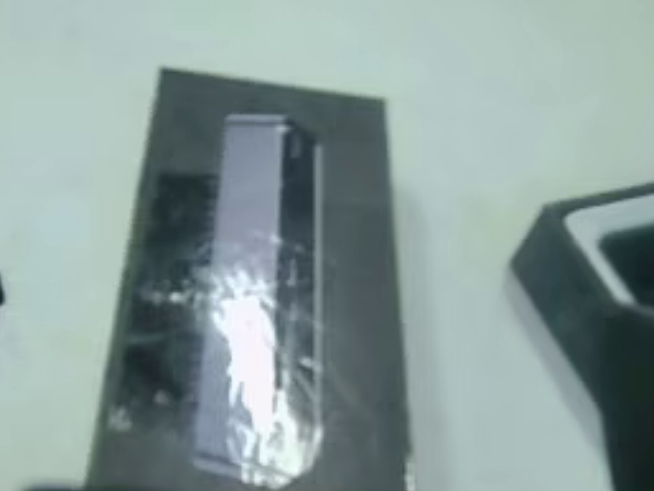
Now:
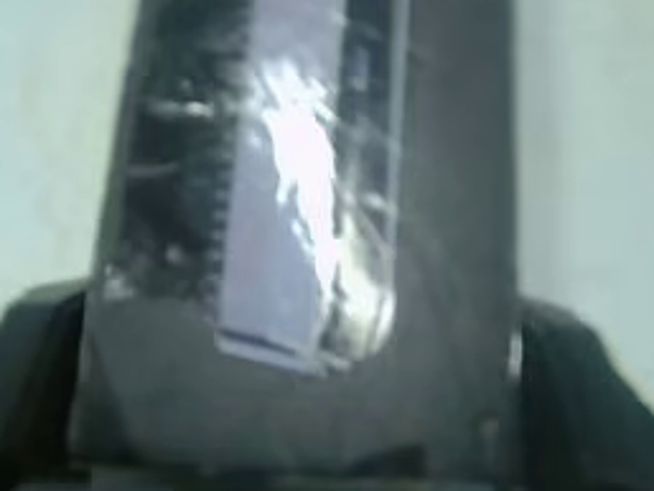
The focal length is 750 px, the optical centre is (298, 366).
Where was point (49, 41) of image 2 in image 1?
[31, 228]
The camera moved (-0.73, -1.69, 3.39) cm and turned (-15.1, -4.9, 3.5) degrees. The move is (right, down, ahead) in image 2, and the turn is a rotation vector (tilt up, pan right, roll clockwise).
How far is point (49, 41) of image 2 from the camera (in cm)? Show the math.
In image 1: (31, 228)
Lens distortion: small
With the camera's turn undone = (31, 228) rotated by (15.1, 4.9, -3.5) degrees = (68, 32)
Parallax in x = 68 − 49 = 19 px
Pixels from centre = 68 − 298 = -230 px
Depth = (focal length × move right − pixels from centre × move ahead) / parallax = (750 × (-0.73) − (-230) × 3.39) / 19 = (-547.5 − (-779.7)) / 19 = 232.2 / 19 = 12.2 cm
